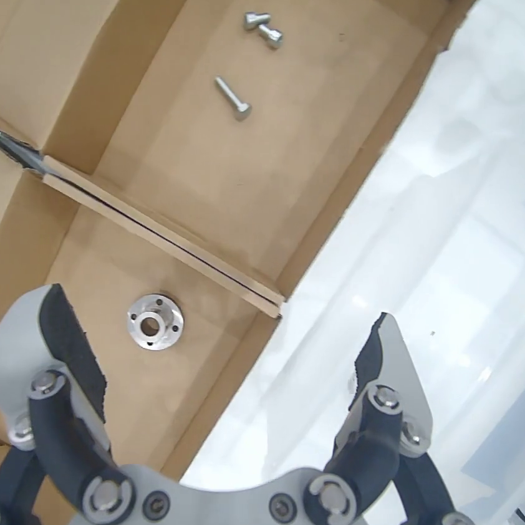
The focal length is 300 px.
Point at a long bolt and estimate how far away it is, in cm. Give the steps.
Location: (232, 100)
Edges: (214, 83), (247, 116)
Span in the image = sqrt((247 - 214)^2 + (116 - 83)^2) = 47 px
Actual span: about 4.3 cm
Depth = focal length * actual span / span in the image = 300 * 4.3 / 47 = 27.4 cm
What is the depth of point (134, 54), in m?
0.238
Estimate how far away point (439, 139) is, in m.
0.260
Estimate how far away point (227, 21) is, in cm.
25.1
